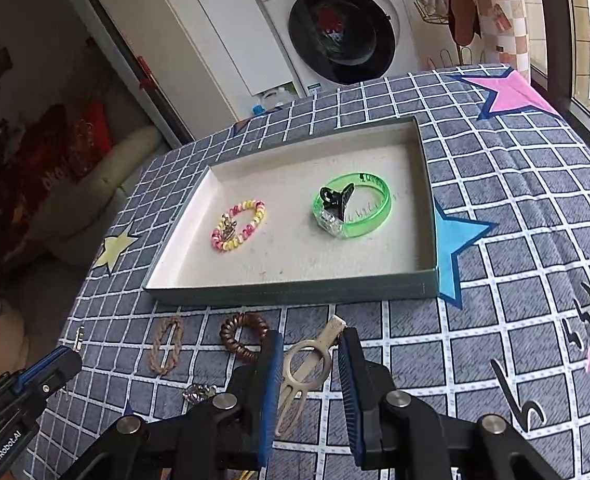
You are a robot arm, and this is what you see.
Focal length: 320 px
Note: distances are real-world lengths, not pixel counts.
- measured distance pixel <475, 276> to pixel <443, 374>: 3 inches
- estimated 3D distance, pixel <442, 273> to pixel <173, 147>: 59 inches
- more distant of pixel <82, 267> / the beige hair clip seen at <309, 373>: pixel <82, 267>
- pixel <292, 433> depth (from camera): 8 inches
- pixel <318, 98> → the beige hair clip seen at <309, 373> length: 20 inches
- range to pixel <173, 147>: 57 inches
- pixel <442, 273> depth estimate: 9 inches
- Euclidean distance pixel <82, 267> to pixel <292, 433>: 70 inches
